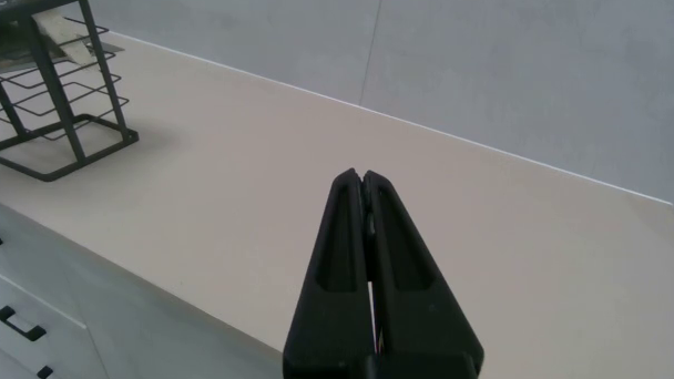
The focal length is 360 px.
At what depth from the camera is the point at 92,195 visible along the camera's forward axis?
44.5 cm

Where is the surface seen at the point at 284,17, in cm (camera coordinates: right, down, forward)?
(-11.5, -37.3, 77.8)

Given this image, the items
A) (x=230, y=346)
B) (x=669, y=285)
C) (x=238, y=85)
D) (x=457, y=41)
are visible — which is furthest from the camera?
(x=238, y=85)

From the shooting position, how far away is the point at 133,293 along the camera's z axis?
390 millimetres

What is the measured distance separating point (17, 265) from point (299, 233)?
48.7 cm

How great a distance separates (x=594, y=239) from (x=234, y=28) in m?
0.831

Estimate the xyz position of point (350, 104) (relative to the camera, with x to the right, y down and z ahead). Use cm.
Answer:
(2.9, -18.2, 77.8)

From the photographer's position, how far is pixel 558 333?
0.371m

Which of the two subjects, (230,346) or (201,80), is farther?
(201,80)

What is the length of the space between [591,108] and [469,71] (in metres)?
0.216

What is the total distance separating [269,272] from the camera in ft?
1.262

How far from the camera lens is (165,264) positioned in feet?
1.233

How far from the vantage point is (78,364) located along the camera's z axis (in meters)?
0.695

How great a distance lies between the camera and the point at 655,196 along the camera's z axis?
640 millimetres

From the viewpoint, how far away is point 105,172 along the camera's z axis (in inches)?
19.12

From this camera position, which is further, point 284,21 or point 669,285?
point 284,21

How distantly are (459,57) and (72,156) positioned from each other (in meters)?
0.649

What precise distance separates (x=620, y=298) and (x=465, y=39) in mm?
466

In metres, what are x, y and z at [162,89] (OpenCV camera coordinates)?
(-0.352, -0.202, 0.721)

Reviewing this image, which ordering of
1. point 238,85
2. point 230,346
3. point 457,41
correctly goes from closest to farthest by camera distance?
point 230,346 → point 457,41 → point 238,85

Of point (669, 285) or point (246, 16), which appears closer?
point (669, 285)

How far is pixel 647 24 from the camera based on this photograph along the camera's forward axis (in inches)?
20.77

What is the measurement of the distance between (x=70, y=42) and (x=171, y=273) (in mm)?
309
